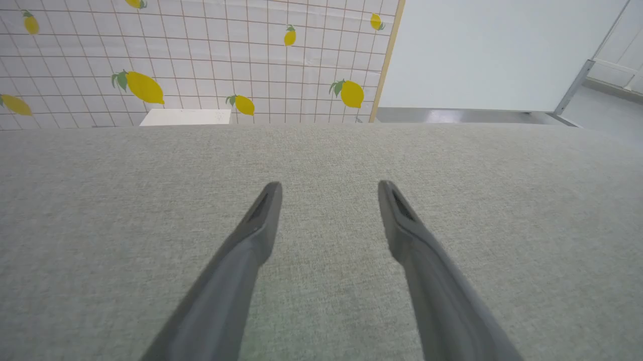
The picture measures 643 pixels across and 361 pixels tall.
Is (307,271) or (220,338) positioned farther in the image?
(307,271)

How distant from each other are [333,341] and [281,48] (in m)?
0.706

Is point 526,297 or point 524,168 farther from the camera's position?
point 524,168

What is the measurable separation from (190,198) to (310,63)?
2.094ft

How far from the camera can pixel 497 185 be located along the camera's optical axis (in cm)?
21.6

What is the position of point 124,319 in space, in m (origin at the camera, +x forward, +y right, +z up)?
(0.104, -0.087, -0.067)

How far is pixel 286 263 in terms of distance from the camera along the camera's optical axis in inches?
5.29

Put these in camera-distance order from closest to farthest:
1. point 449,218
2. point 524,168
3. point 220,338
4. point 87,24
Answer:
point 220,338
point 449,218
point 524,168
point 87,24

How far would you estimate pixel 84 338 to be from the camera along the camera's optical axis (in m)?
0.097

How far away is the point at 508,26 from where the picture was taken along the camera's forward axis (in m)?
0.919

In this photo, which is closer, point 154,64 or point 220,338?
point 220,338

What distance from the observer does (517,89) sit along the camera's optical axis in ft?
3.708

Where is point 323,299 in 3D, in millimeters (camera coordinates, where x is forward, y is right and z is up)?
(121, 2, -65)

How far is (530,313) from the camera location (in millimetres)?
126

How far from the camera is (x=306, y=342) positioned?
106 mm

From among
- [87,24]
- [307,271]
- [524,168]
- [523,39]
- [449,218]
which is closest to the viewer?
[307,271]

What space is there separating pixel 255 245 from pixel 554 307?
0.557 ft

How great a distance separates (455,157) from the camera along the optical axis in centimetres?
25.0

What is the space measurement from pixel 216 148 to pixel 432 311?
0.210m

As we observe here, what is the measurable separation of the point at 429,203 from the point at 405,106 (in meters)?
0.975

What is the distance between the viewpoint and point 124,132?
0.772 ft

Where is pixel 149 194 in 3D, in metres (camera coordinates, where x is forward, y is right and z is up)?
(0.166, -0.118, -0.016)

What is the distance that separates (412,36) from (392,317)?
0.986m
